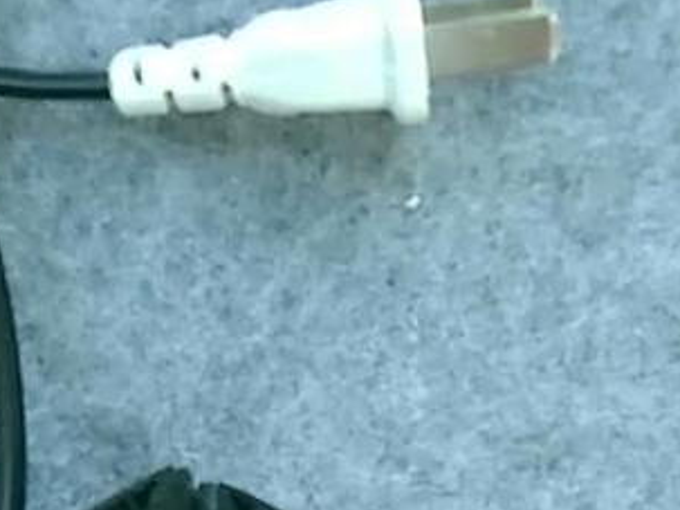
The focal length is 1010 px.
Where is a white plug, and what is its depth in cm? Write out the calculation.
Pixel: (357, 50)
Opposite edges: (184, 111), (541, 4)
Apparent span = √((541 − 184)² + (111 − 4)²) = 373 px
Real span ≈ 4.7 cm
Depth = focal length × real span ÷ apparent span = 1010 × 4.7 ÷ 373 = 12.7 cm
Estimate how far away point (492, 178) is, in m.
0.14
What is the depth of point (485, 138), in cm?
14.3
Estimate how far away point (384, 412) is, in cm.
14.8
